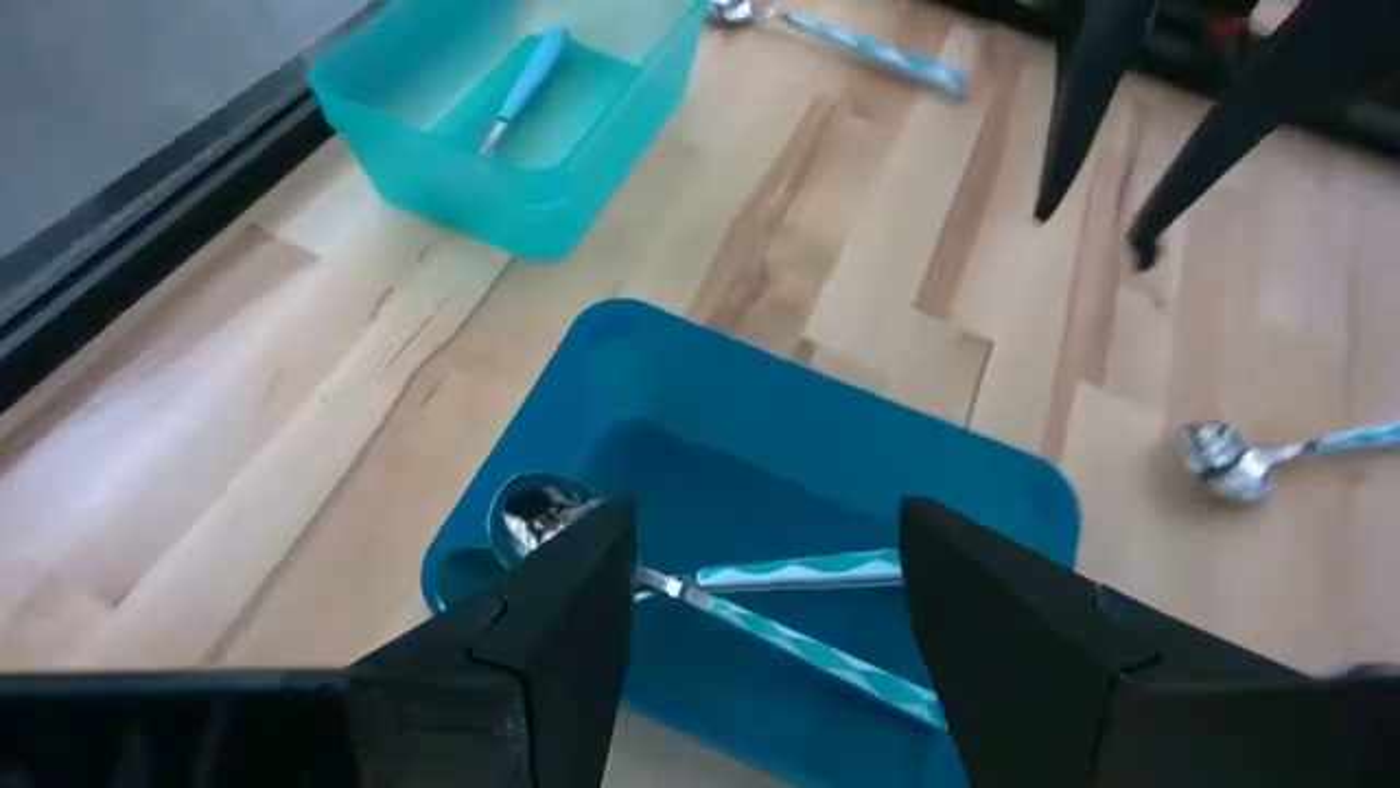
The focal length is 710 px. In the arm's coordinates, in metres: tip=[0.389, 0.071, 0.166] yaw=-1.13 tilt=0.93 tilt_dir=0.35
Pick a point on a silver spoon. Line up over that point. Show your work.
Silver spoon: at (541, 502)
Going straight down, the gripper lands at: (682, 714)
Error right in the picture ≈ -0.049 m
Error up in the picture ≈ 0.049 m
Picture right, in the arm's axes = (cos(yaw), sin(yaw)) = (cos(-1.13), sin(-1.13)) = (0.427, -0.904)
Picture up, in the arm's axes = (-sin(yaw), cos(yaw)) = (0.904, 0.427)
Move = error right × picture right + error up × picture up = -0.049 × (0.427, -0.904) + 0.049 × (0.904, 0.427) = (0.023, 0.065) m
Target = tip + move = (0.389, 0.071) + (0.023, 0.065) = (0.412, 0.136) m
Length of the move = √(0.023² + 0.065²) = 0.069 m
Lined up to begin with (within 0.02 m)? 0.069 ≥ 0.02, so no
